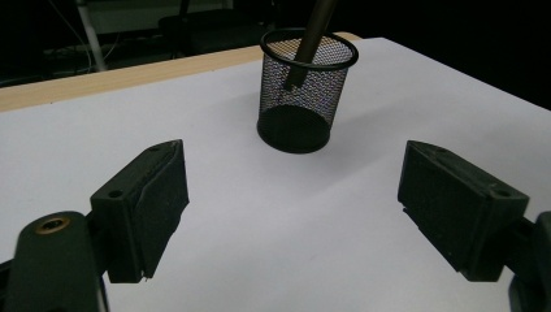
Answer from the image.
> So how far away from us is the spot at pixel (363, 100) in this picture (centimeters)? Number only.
39.2
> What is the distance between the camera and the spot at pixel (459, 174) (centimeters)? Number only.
7.9
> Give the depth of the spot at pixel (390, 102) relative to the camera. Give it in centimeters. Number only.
39.8
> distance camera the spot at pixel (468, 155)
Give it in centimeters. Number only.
32.6
